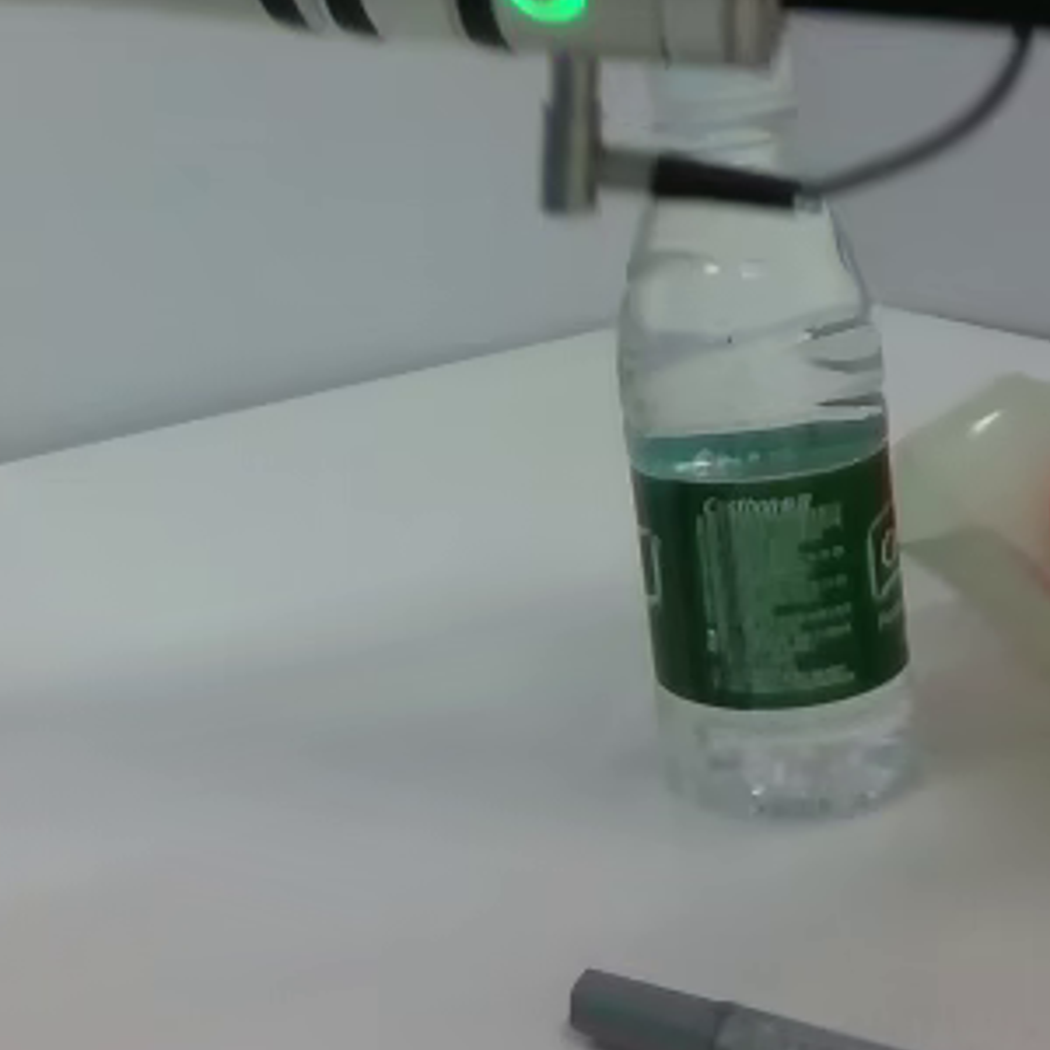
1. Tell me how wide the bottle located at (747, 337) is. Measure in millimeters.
around 55 mm
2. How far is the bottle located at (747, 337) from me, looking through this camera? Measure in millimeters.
around 467 mm
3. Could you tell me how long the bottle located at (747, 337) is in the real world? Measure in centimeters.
around 13.8 cm
